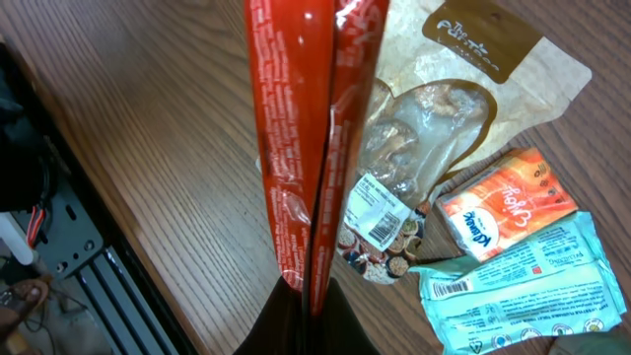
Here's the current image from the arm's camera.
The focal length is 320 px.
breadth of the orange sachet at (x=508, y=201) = 5.1 cm.
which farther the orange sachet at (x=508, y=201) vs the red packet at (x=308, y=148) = The orange sachet.
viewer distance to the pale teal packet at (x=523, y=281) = 22.4 cm.
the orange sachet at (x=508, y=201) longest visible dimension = 7.9 cm.
